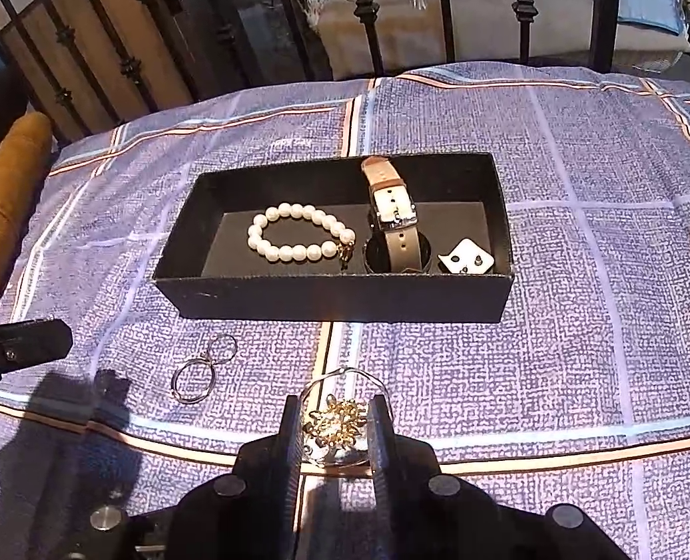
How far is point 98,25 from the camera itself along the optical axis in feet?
1.785

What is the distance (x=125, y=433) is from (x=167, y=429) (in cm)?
3.0

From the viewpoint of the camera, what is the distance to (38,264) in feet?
1.038

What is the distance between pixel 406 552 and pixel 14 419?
310mm

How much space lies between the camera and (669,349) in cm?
17.4

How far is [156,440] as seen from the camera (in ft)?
0.661

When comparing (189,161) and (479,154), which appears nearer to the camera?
(479,154)

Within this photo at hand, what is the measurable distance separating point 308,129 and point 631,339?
285mm

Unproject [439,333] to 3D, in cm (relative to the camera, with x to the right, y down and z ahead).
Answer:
(5.1, 2.9, 21.7)

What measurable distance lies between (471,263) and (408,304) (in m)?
0.051

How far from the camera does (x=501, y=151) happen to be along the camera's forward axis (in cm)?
28.6

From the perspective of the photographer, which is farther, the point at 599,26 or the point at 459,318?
the point at 599,26

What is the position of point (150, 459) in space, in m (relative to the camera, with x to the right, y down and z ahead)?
(-0.109, 0.100, 0.195)

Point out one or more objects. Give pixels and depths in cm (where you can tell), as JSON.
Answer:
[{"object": "pearl bracelet", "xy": [296, 235]}, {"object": "watch", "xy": [391, 218], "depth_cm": 19.9}, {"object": "black tray", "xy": [334, 298], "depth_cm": 21.3}, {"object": "thin silver bangle", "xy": [344, 381]}, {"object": "white earring card", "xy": [464, 258], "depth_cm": 23.3}]

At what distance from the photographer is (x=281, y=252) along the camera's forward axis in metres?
0.260

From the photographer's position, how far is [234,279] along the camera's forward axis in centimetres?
21.0

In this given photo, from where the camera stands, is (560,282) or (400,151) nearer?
(560,282)

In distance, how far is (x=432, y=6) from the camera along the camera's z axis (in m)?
0.853
